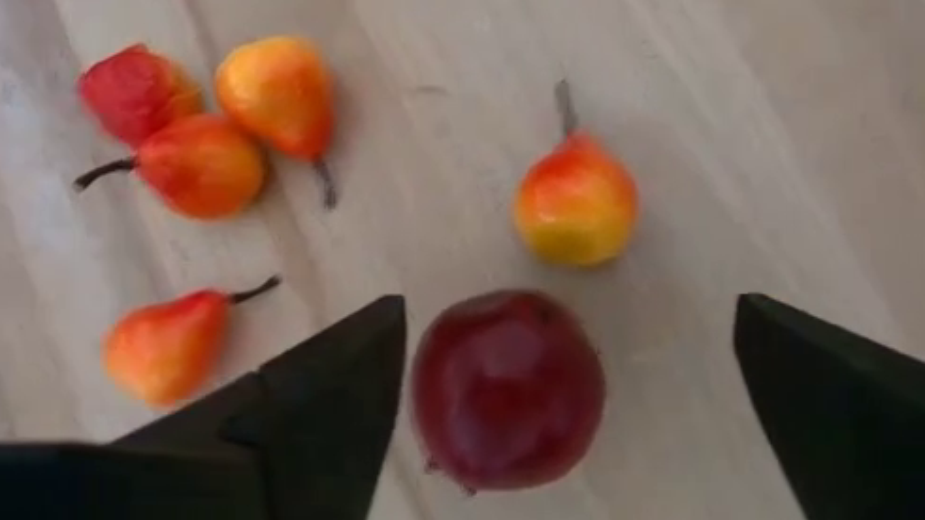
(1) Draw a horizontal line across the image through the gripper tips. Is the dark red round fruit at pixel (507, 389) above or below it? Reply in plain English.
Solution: The dark red round fruit at pixel (507, 389) appears below the gripper tips in the image.
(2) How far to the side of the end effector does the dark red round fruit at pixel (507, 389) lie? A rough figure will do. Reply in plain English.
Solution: About 1 centimeter left.
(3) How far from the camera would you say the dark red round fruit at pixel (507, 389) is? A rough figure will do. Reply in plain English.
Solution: Depth: 13 centimeters.
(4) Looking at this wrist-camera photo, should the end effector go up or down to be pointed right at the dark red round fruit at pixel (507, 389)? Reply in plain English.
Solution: Head down to aim at the dark red round fruit at pixel (507, 389).
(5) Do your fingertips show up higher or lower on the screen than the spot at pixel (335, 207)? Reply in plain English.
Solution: In the camera image, the fingertips appear lower than the spot at pixel (335, 207).
